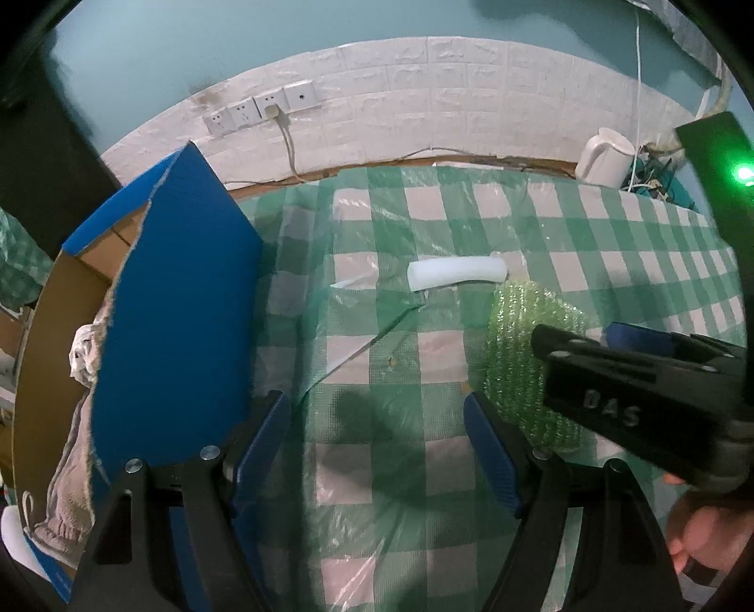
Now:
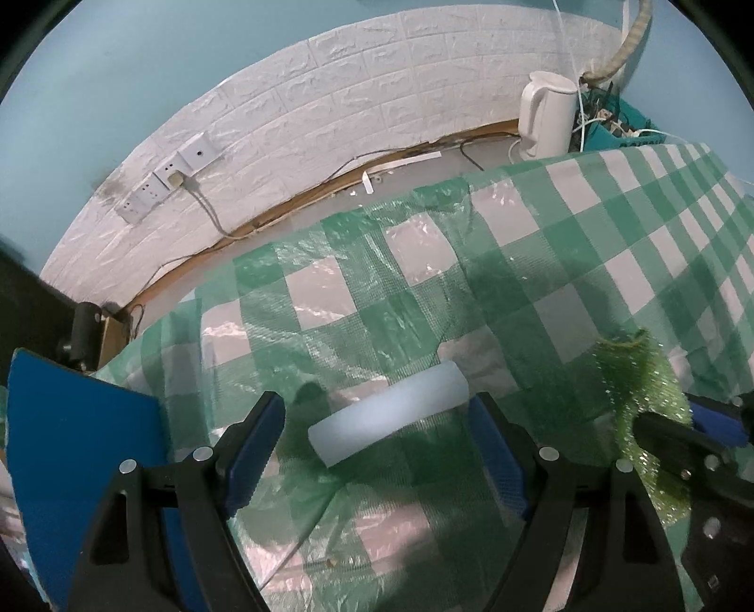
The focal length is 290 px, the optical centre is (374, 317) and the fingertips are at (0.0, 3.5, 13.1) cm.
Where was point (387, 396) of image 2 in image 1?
[460, 260]
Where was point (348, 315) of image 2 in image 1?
[440, 219]
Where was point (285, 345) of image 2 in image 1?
[397, 222]
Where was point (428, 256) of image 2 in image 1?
[494, 206]
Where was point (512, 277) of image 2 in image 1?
[540, 234]
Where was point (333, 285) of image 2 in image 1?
[434, 202]
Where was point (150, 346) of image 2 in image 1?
[268, 204]
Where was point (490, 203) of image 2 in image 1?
[538, 192]
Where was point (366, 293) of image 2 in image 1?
[455, 212]
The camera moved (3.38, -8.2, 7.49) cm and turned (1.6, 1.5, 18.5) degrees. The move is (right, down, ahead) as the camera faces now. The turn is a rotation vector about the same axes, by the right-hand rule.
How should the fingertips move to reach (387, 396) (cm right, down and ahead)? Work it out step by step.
In image 1: (460, 260)
Lens distortion: small
Corrected for the turn = (460, 260) rotated by (-1.6, -1.5, -18.5) degrees = (431, 246)
Shift in y = 246 − 396 = -150 px
Pixels from centre = 246 − 317 = -71 px
Depth = (focal length × move down − pixels from centre × move ahead) / shift = (290 × (-8.2) − (-71) × 7.49) / (-150) = (-2378 − (-531.79)) / (-150) = -1846.21 / (-150) = 12.3 cm
Right of the camera = (x − centre x) × depth / focal length = (387 − 374) × 12.3 / 290 = 0.6 cm
Down from the camera = (y − centre y) × depth / focal length = (396 − 317) × 12.3 / 290 = 3.4 cm
Offset = (right, down, depth) − fingertips = (0.6, 3.4, 12.3) − (0.0, 3.5, 13.1) = (0.6, -0.1, -0.8) cm
Is that point where the fingertips would close? yes
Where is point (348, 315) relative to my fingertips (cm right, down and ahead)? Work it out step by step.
In image 1: (440, 219)
Lens distortion: too large to triangulate
Depth by eye ≈ 14.4 cm
Right of the camera = (x − centre x) × depth / focal length = (348 − 374) × 14.4 / 290 = -1.3 cm
Down from the camera = (y − centre y) × depth / focal length = (315 − 317) × 14.4 / 290 = -0.1 cm
Offset = (right, down, depth) − fingertips = (-1.3, -0.1, 14.4) − (0.0, 3.5, 13.1) = (-1.3, -3.6, 1.3) cm
Is that point where the fingertips would close? no
